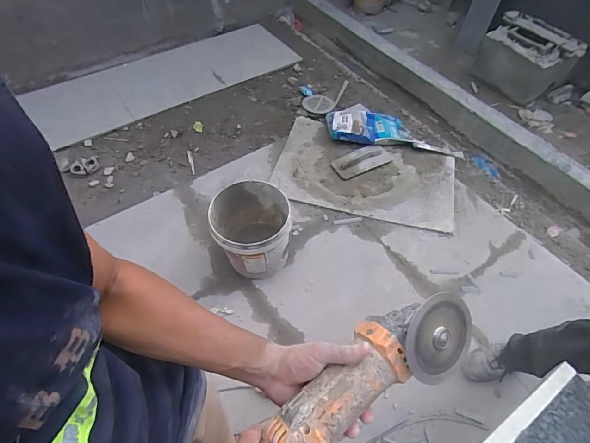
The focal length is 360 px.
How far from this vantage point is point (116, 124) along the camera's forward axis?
2.13m

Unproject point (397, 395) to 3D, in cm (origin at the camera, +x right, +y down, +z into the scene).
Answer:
(35.1, 59.3, 121.9)

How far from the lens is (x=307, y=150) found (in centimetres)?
184.1

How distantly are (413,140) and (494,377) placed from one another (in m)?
1.10

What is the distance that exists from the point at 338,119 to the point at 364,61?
82.5 cm

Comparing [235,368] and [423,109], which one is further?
[423,109]

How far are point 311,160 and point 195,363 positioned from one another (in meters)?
1.46

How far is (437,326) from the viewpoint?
413mm

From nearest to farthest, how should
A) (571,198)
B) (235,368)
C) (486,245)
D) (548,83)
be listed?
(235,368), (486,245), (571,198), (548,83)

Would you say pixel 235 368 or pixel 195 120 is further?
pixel 195 120

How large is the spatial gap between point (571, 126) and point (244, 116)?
1883 mm

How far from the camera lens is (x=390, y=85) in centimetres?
230.5

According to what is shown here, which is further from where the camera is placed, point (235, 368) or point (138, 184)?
point (138, 184)

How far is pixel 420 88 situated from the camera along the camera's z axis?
6.810 ft

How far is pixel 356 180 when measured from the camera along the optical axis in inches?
67.76

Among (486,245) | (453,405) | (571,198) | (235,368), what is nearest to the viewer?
(235,368)

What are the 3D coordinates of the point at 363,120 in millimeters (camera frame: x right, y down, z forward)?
(349, -517, 1839)

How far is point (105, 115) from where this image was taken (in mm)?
2147

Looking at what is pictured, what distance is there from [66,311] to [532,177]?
2.10m

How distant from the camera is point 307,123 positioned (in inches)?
77.84

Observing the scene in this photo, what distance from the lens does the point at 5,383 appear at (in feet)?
0.69

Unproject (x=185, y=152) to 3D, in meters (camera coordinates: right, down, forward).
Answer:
(-0.583, -0.371, 1.961)

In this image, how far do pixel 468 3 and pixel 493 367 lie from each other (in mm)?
2216
